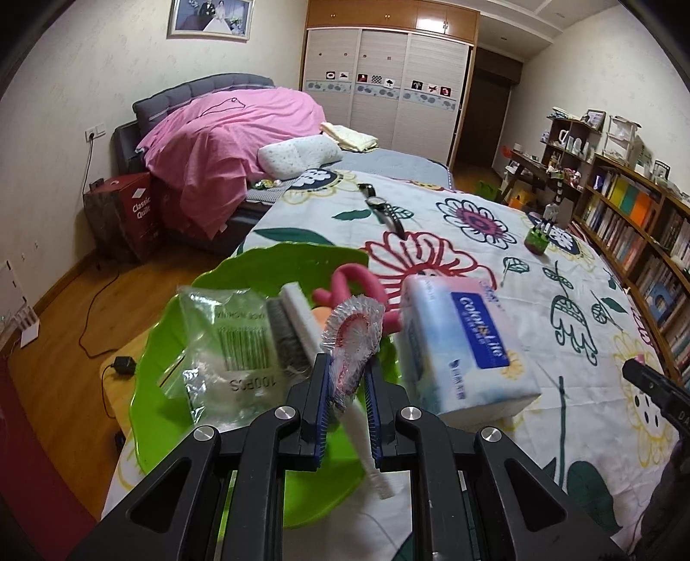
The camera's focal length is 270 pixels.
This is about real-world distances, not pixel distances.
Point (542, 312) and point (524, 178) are 2.86 meters apart.
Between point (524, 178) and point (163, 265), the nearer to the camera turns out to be point (163, 265).
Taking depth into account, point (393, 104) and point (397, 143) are 0.59 meters apart.
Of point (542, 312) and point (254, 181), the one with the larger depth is point (254, 181).
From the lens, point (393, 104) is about 2.90 meters away.
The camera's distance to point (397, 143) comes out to 3.23 meters.
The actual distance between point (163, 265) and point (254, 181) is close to 0.75 meters.
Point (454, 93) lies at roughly 2.53 meters from the camera.
